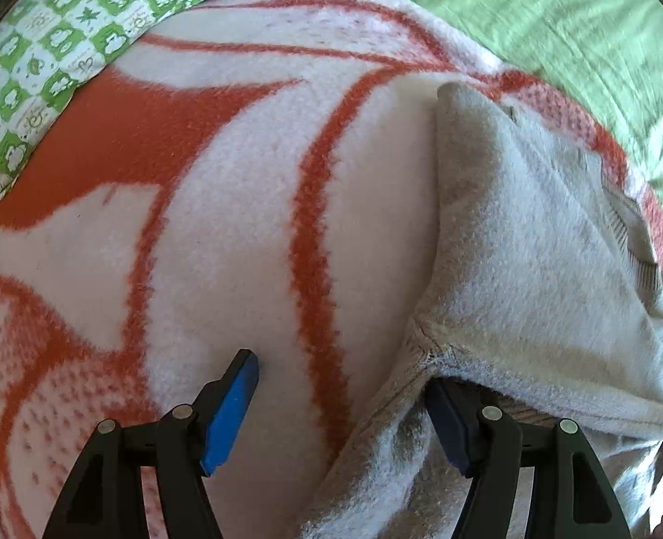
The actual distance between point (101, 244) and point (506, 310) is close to 21.8 cm.
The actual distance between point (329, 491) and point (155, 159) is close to 19.6 cm.
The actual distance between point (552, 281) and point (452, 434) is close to 12.4 cm.
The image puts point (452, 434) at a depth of 7.3 cm.
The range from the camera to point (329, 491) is 9.8 cm.
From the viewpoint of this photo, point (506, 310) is 12.6 cm away.
